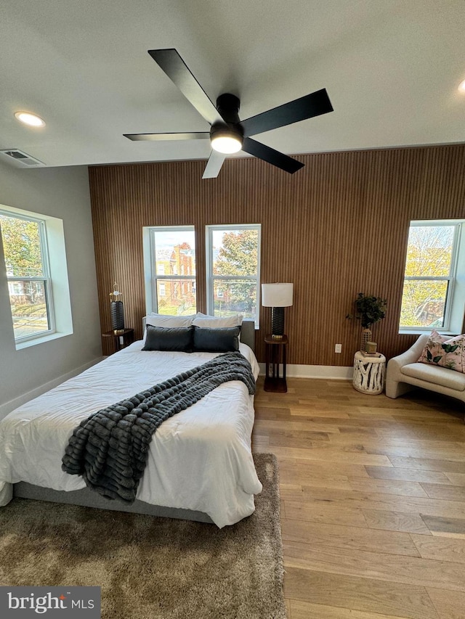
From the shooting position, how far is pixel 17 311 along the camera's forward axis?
2.88 meters

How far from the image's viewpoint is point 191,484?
139 centimetres

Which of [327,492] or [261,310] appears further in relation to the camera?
[261,310]

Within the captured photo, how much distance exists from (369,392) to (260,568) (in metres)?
2.45

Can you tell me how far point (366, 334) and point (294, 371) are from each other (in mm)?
1079

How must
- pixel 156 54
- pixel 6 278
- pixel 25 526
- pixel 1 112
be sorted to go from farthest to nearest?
pixel 6 278 → pixel 1 112 → pixel 25 526 → pixel 156 54

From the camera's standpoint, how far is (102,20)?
1142 mm

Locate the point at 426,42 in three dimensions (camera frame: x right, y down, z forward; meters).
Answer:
(0.96, -1.32, 1.24)

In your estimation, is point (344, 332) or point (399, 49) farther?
point (344, 332)

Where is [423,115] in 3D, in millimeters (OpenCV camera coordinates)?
(1359, -1377, 1777)

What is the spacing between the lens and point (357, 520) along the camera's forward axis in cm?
152

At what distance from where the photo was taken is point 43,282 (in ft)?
10.7

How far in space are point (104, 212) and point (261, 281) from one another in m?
2.52

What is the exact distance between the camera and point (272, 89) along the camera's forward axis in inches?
61.5

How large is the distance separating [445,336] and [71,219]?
507cm

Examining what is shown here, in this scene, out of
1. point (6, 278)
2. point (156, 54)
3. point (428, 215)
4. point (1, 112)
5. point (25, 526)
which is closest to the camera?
point (156, 54)

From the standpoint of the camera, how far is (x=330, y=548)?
1364 mm

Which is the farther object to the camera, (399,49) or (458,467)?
(458,467)

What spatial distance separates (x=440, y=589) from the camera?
3.92 ft

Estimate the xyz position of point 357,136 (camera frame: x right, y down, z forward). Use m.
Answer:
(1.03, -1.44, 2.07)

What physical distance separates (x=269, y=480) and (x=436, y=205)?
11.9 feet

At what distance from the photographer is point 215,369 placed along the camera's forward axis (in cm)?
226

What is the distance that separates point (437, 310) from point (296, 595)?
3.61 metres
